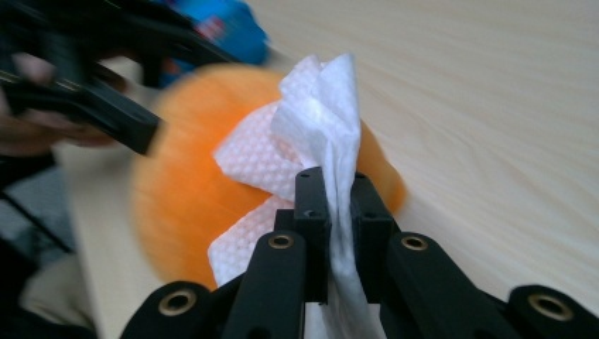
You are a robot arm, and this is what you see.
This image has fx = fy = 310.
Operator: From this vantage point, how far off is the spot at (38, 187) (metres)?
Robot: About 1.400 m.
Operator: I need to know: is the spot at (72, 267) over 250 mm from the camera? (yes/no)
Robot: Yes.
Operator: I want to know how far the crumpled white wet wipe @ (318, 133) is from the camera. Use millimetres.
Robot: About 104 mm.
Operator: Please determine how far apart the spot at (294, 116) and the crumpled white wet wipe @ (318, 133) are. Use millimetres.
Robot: About 15 mm.
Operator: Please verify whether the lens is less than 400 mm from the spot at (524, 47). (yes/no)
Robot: Yes.
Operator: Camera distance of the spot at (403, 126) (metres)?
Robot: About 0.236 m.
